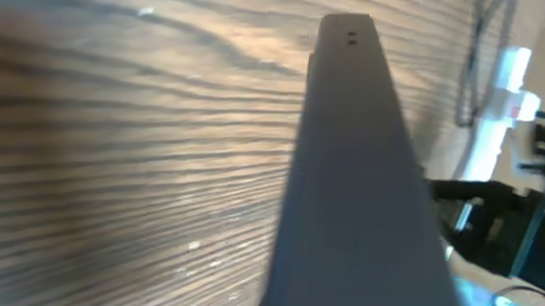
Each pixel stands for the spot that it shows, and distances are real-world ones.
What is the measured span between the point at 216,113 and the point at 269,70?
3.0cm

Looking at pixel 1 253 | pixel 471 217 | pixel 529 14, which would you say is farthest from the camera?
pixel 529 14

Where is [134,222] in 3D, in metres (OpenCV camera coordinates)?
(-0.043, 0.022, 0.133)

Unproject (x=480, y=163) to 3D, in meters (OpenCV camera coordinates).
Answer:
(0.309, 0.015, 0.585)

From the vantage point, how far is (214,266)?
17.4cm

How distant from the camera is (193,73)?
13.2cm

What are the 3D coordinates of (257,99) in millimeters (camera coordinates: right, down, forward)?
(-6, -21, 161)

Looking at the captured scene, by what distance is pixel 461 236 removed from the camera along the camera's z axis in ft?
1.019

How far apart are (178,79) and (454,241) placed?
0.883ft

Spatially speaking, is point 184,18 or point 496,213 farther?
point 496,213

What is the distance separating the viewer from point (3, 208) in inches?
4.02

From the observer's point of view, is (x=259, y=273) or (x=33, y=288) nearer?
(x=33, y=288)

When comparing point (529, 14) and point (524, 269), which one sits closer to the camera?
point (524, 269)

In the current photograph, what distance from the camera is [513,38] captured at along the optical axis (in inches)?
22.31

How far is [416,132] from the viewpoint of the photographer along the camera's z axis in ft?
1.089

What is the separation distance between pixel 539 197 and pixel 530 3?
0.452 meters

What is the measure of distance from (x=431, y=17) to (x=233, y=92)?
194 millimetres

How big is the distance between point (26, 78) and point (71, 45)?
0.013 metres

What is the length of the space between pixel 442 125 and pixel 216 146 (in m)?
0.304

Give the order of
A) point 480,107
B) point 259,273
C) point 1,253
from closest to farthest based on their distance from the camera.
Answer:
point 1,253 < point 259,273 < point 480,107

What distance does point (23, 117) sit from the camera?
3.87 inches

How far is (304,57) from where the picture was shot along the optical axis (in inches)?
6.90

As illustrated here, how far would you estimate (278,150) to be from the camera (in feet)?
0.602
